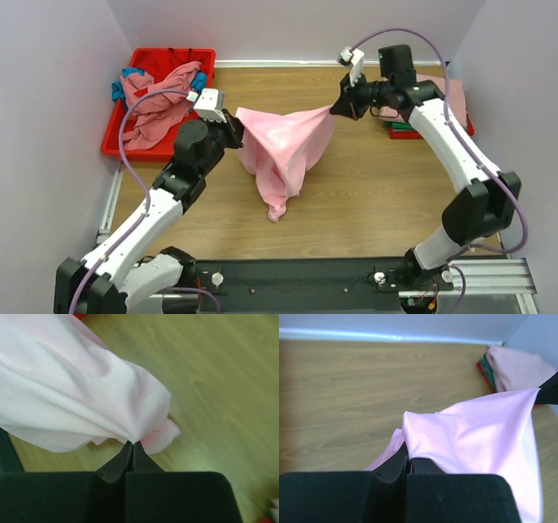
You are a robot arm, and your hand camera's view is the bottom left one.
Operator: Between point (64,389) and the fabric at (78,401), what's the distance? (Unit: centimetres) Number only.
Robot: 2.1
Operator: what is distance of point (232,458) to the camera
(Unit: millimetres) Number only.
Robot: 345
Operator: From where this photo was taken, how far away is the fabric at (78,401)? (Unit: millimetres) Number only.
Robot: 169
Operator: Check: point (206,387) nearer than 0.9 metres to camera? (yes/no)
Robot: Yes
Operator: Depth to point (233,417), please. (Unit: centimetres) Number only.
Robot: 35.6
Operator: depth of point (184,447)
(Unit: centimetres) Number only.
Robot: 36.5
